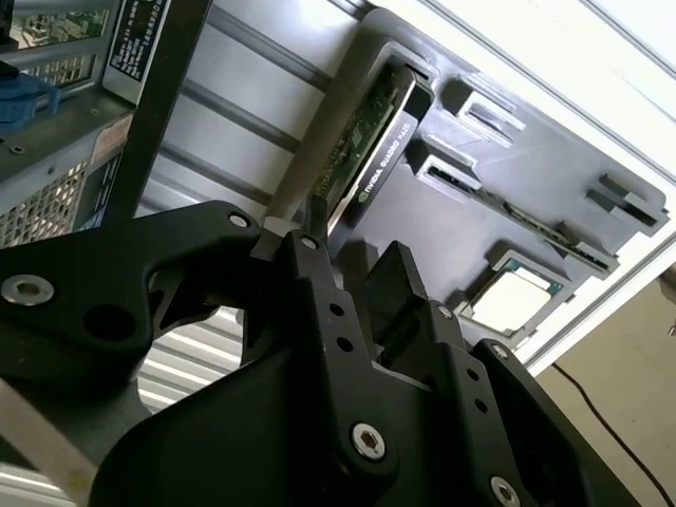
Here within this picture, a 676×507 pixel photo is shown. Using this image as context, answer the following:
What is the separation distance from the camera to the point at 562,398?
63.74 inches

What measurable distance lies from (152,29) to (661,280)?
0.530 meters

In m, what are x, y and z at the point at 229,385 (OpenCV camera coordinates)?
(-0.018, 0.022, 0.068)

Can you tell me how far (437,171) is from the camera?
22.5 cm

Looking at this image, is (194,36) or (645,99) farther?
(645,99)

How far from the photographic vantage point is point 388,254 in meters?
0.150

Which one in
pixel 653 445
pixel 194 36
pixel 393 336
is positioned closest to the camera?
pixel 393 336

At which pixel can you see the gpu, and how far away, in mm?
(370, 131), 168 mm

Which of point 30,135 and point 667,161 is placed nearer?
point 30,135

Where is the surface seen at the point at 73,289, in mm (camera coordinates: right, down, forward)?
(-42, 6, 66)

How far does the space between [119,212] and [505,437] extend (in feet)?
0.770

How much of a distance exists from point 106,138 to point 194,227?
0.427 feet

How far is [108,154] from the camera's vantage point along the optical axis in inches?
8.04

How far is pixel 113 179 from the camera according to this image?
23.1 cm

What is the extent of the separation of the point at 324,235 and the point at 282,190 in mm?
139

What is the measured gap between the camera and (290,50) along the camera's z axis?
21.6 centimetres

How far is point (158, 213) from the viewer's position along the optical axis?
92 millimetres

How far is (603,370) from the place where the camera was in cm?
155.0
